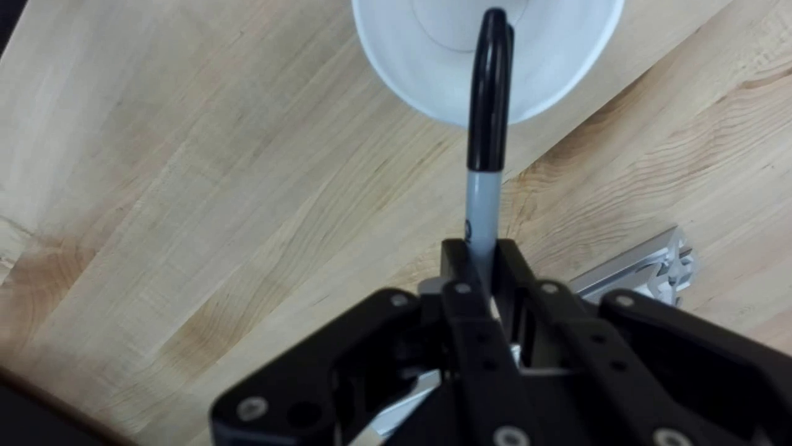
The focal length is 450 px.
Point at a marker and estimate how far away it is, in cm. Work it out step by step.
Pixel: (487, 124)
Edge pixels: (468, 149), (504, 152)
Apparent size = √((504 − 468)² + (152 − 149)²) = 36 px
Actual size ≈ 1.2 cm
Distance = focal length × actual size ÷ apparent size = 450 × 1.2 ÷ 36 = 15.0 cm
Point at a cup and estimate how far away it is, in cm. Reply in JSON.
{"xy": [441, 23], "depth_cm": 25.1}
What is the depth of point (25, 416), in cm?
40.9
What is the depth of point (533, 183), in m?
0.293
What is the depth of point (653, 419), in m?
0.073
